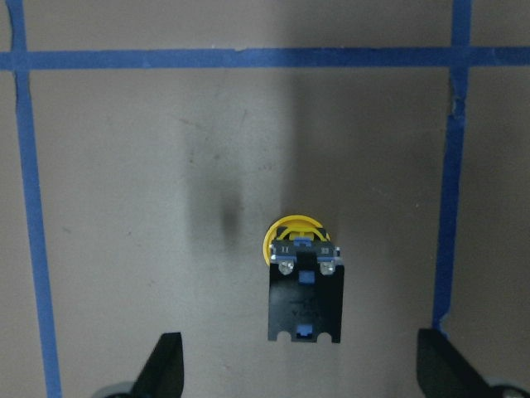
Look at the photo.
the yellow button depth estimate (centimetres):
15
